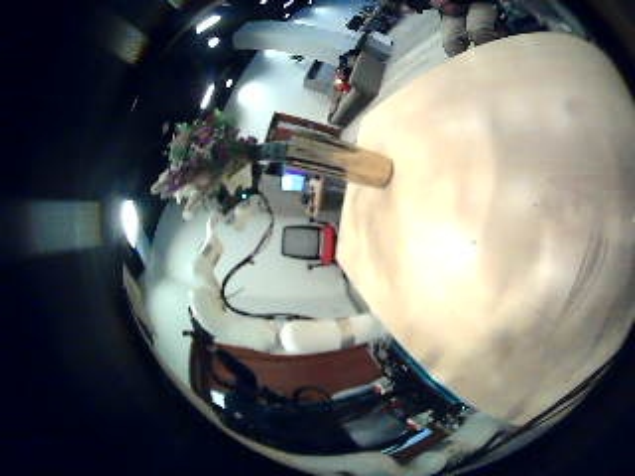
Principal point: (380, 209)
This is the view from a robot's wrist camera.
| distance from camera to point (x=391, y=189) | 418 millimeters |
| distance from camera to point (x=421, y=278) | 287 millimeters |
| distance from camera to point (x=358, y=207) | 587 millimeters |
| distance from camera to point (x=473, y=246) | 212 millimeters |
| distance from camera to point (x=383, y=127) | 505 millimeters |
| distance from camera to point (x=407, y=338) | 279 millimeters |
